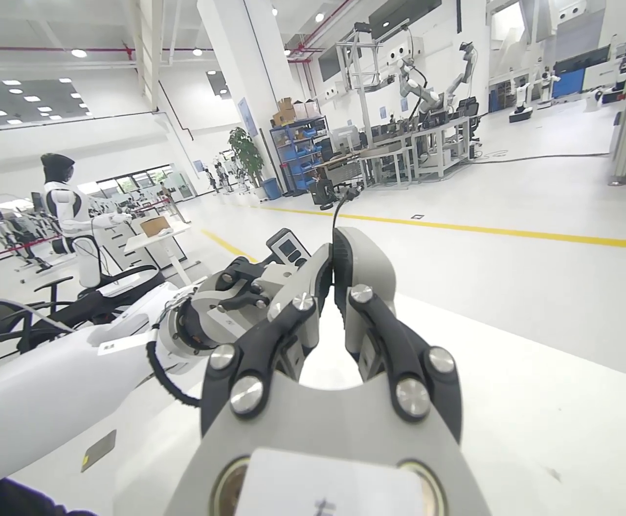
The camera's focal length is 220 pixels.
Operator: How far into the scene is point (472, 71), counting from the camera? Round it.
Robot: Around 3.6m.
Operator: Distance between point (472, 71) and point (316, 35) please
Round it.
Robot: Around 6.1m.
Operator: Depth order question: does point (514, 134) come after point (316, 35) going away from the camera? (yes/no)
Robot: No.
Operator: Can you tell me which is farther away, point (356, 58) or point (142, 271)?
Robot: Point (356, 58).
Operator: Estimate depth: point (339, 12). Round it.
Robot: Around 7.0m.
